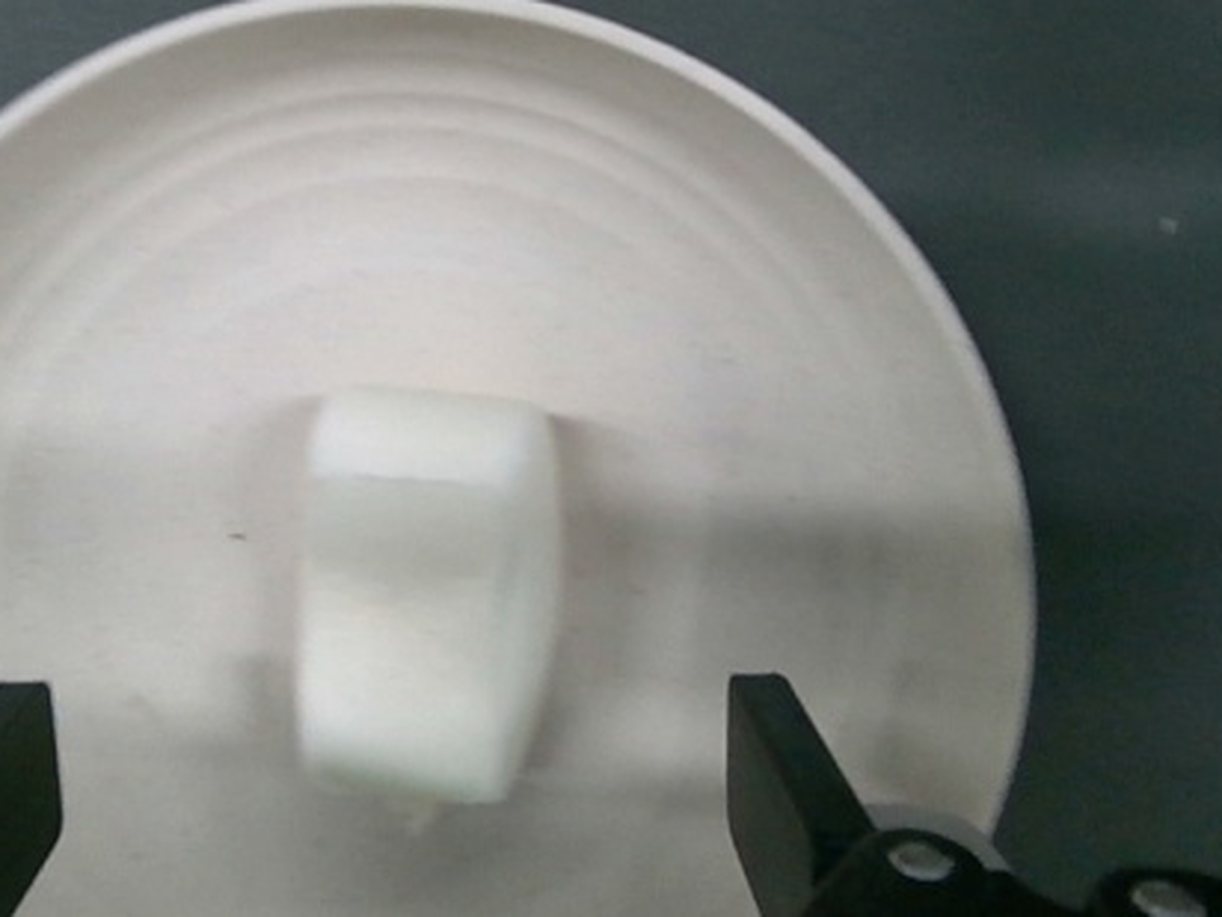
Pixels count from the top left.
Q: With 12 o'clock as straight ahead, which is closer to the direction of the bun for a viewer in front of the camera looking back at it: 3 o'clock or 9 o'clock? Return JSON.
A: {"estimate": "3 o'clock"}
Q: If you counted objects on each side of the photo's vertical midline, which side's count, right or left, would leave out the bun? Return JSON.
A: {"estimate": "right"}
